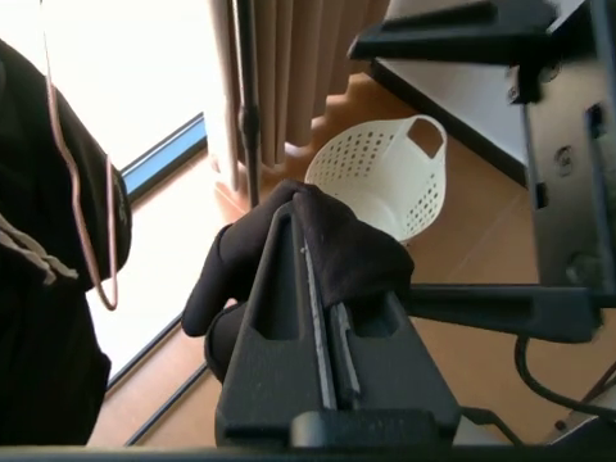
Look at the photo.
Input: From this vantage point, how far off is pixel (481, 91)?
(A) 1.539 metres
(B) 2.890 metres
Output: (A)
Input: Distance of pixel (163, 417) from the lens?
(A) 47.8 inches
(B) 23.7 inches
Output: (A)
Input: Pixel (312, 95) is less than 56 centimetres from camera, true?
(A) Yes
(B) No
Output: (B)
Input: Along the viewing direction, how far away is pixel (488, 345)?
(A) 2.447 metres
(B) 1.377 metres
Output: (B)
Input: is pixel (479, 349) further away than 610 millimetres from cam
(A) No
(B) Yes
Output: (B)
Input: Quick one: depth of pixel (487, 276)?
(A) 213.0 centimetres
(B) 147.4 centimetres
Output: (B)
